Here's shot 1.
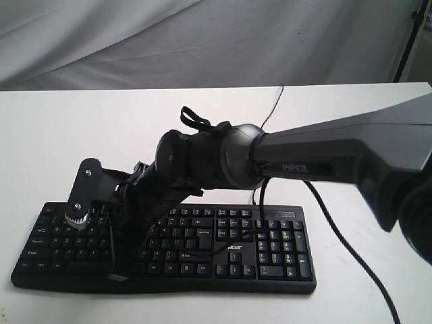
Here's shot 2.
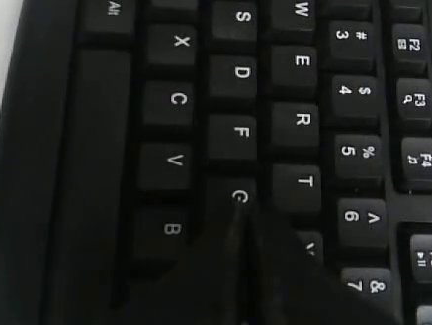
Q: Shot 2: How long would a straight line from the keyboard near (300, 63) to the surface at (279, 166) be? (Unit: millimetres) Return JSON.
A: {"value_mm": 34}
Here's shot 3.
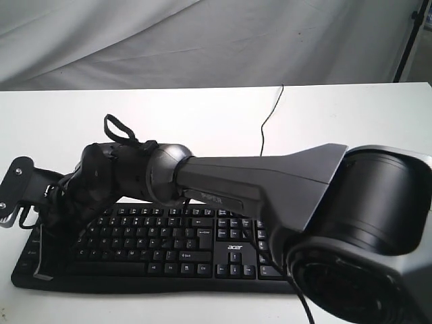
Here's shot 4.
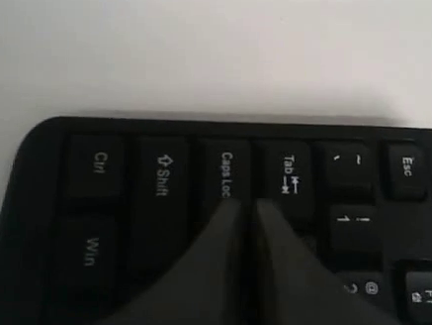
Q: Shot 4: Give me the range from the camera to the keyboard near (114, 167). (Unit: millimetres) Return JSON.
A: {"value_mm": 147}
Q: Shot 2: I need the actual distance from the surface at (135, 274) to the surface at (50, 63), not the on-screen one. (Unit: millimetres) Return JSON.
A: {"value_mm": 68}
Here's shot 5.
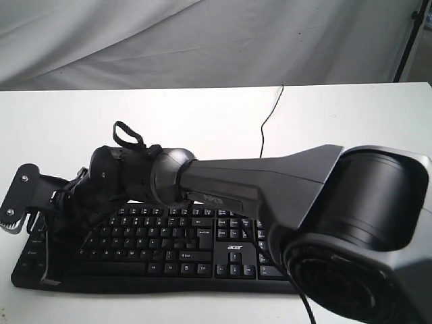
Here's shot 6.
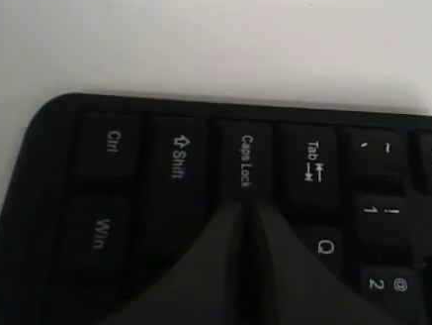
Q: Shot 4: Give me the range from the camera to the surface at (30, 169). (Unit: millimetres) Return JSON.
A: {"value_mm": 151}
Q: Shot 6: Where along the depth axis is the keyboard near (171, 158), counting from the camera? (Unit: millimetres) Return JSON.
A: {"value_mm": 138}
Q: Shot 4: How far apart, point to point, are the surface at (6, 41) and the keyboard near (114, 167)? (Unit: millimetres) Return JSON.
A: {"value_mm": 70}
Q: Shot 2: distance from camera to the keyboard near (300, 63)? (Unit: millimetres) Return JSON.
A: {"value_mm": 150}
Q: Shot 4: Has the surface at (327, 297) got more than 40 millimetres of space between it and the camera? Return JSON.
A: {"value": true}
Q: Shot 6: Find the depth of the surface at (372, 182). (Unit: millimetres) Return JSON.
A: {"value_mm": 139}
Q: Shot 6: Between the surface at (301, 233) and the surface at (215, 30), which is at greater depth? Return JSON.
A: {"value": "surface at (215, 30)"}
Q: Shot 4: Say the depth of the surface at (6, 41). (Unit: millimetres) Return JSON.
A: {"value_mm": 177}
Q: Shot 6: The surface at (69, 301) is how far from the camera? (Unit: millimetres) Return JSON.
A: {"value_mm": 127}
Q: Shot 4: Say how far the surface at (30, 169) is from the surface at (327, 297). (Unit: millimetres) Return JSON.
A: {"value_mm": 107}
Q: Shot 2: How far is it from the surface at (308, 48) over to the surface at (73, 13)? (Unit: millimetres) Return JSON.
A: {"value_mm": 75}
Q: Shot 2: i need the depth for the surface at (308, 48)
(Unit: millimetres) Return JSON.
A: {"value_mm": 151}
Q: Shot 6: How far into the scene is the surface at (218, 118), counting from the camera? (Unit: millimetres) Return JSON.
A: {"value_mm": 144}
